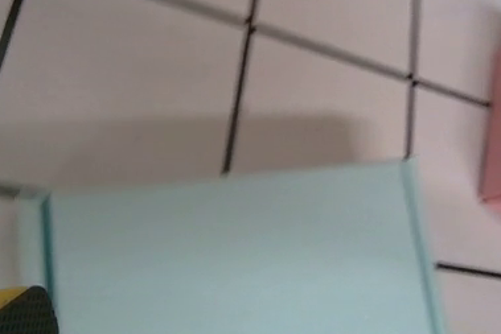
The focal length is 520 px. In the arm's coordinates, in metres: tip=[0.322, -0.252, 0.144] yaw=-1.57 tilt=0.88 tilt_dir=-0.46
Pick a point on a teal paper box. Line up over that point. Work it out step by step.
Teal paper box: pixel (234, 305)
Spot straight below the gripper: (170, 299)
Error right in the picture ≈ 0.023 m
Error up in the picture ≈ -0.003 m
Picture right, in the arm's axes = (cos(yaw), sin(yaw)) = (cos(-1.57), sin(-1.57)) = (0.001, -1.000)
Picture up, in the arm's axes = (-sin(yaw), cos(yaw)) = (1.000, 0.001)
Move = error right × picture right + error up × picture up = 0.023 × (0.001, -1.000) + (-0.003) × (1.000, 0.001) = (-0.003, -0.023) m
New position = tip + move = (0.322, -0.252) + (-0.003, -0.023) = (0.319, -0.275) m
Distance to move = √((-0.003)² + (-0.023)²) = 0.023 m
Lined up before moving (within 0.02 m)? 0.023 ≥ 0.02, so no
